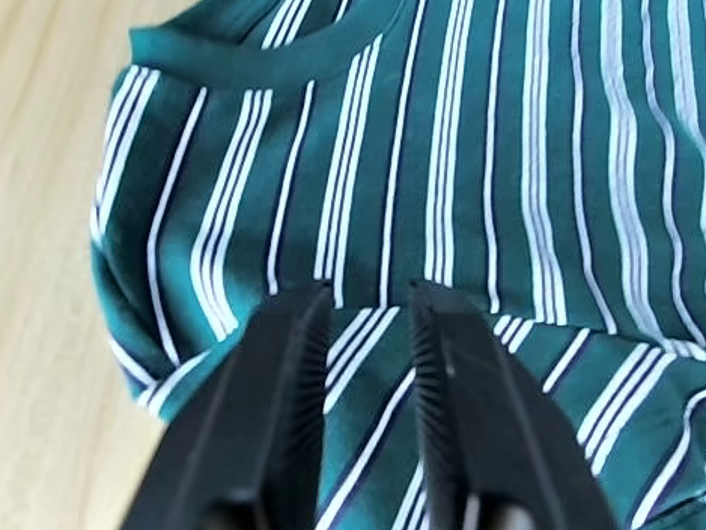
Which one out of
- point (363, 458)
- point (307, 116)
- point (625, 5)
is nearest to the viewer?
point (363, 458)

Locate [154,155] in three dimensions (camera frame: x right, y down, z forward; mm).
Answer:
(-67, -37, 151)

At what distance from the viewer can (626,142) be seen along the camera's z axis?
193mm

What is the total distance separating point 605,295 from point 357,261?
89mm

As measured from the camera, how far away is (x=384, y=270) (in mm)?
154

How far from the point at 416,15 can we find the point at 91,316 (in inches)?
6.90

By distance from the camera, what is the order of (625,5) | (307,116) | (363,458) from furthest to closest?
(625,5)
(307,116)
(363,458)

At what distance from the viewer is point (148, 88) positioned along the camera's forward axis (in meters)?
0.160

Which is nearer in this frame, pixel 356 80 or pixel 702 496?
pixel 702 496

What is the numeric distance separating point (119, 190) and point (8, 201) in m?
0.039

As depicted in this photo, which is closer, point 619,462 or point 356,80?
point 619,462

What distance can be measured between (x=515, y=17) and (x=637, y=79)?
6.1 cm

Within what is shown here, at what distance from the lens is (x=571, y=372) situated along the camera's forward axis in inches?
5.71

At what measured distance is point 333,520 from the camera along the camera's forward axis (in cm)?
12.4

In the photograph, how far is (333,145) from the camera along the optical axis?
0.167 metres

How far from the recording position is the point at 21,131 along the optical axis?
6.14 inches

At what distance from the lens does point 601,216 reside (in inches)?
7.03

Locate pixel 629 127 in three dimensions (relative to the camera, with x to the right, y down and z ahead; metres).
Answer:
(0.115, -0.057, 0.196)

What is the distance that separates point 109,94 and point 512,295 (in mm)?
162

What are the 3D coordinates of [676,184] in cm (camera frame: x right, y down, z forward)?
(12.9, -3.2, 18.9)

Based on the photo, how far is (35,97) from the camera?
0.163 m

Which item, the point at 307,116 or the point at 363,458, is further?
the point at 307,116

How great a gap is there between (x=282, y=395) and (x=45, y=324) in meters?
0.112
